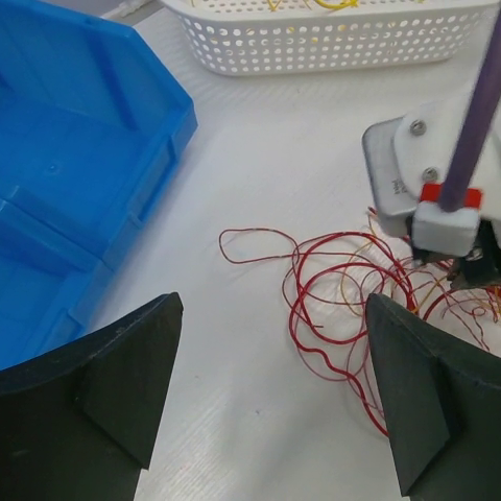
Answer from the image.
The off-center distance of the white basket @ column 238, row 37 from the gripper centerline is 4 centimeters to the left.
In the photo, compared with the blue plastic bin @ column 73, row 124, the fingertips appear lower.
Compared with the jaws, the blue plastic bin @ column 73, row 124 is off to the left.
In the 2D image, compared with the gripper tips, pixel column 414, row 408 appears lower.
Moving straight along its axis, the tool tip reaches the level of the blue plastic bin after 26 centimeters.
